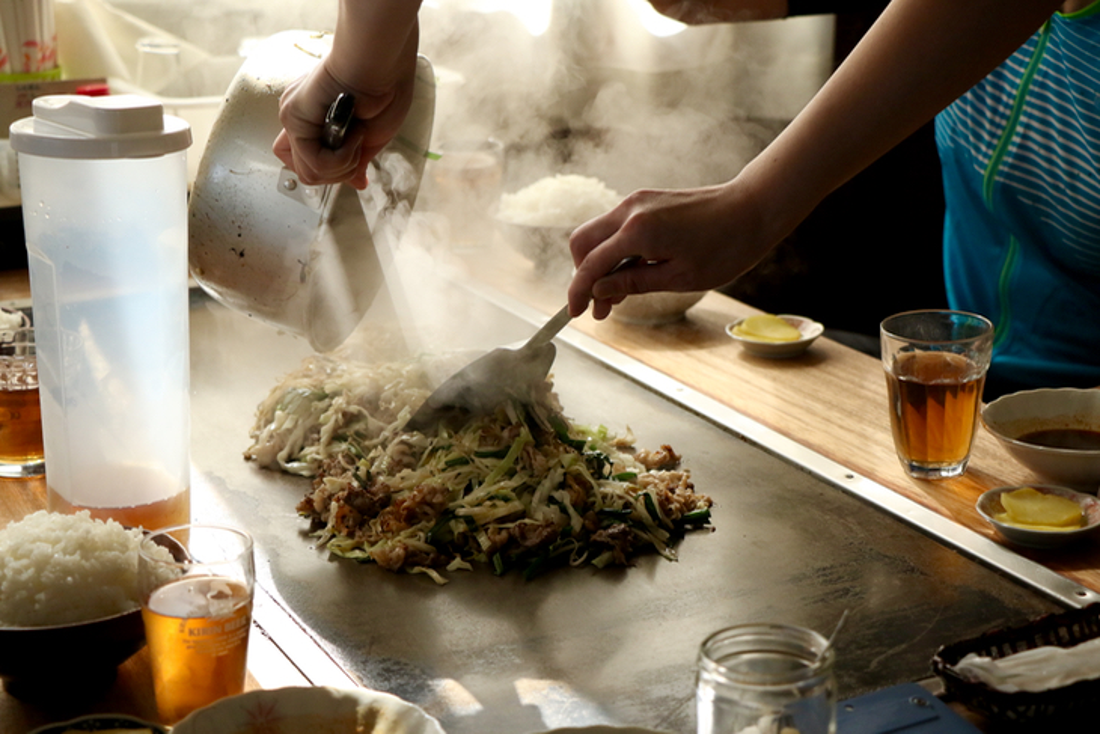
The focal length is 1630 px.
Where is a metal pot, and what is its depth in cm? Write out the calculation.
Pixel: (291, 217)
Opposite edges: (297, 30), (297, 332)
Apparent size = 332 − 30 = 302 px
Actual size ≈ 21.2 cm
Depth = focal length × actual size ÷ apparent size = 1630 × 21.2 ÷ 302 = 114.4 cm
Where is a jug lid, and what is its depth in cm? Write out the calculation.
Pixel: (100, 128)
Opposite edges: (11, 127), (190, 128)
Apparent size = √((190 − 11)² + (128 − 127)²) = 179 px
Actual size ≈ 10.6 cm
Depth = focal length × actual size ÷ apparent size = 1630 × 10.6 ÷ 179 = 96.5 cm
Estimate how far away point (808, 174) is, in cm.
101.5
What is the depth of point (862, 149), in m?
1.002
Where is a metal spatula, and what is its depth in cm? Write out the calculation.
Pixel: (496, 376)
Opposite edges: (412, 430), (638, 258)
Apparent size = √((638 − 412)² + (430 − 258)²) = 284 px
Actual size ≈ 20.5 cm
Depth = focal length × actual size ÷ apparent size = 1630 × 20.5 ÷ 284 = 117.7 cm
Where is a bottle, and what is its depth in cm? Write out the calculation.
Pixel: (110, 303)
Opposite edges: (95, 98), (128, 526)
Apparent size = √((128 − 95)² + (526 − 98)²) = 429 px
Actual size ≈ 26.3 cm
Depth = focal length × actual size ÷ apparent size = 1630 × 26.3 ÷ 429 = 99.9 cm
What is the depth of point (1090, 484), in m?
1.110
